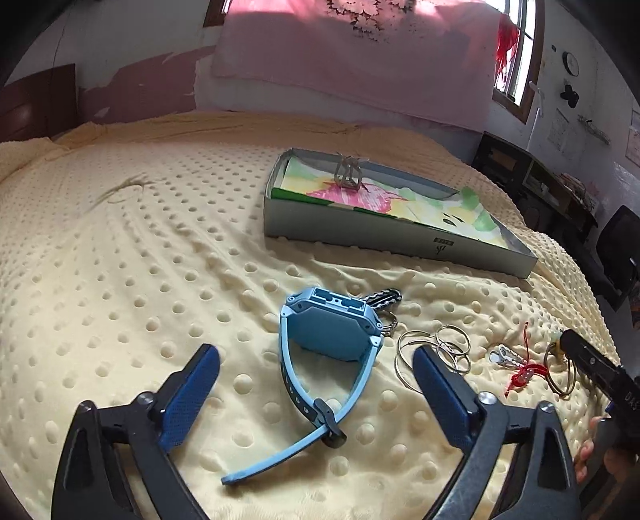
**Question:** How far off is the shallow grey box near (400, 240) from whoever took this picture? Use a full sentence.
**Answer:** From where the picture was taken, the shallow grey box near (400, 240) is about 20.8 centimetres away.

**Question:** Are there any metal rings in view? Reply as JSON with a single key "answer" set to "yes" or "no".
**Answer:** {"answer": "yes"}

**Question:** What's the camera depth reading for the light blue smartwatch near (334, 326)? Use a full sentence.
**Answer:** From the lens, the light blue smartwatch near (334, 326) is about 12.4 centimetres away.

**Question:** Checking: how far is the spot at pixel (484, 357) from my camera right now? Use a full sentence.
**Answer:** The spot at pixel (484, 357) has a depth from the camera of 14.4 centimetres.

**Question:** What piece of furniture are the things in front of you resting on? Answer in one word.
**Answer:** Bed

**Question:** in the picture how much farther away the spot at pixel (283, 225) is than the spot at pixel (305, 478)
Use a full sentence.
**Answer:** The additional distance from the camera to the spot at pixel (283, 225), beyond the spot at pixel (305, 478), is 11.8 centimetres.

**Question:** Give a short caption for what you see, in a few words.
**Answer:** Gripper facing small items in a bedroom

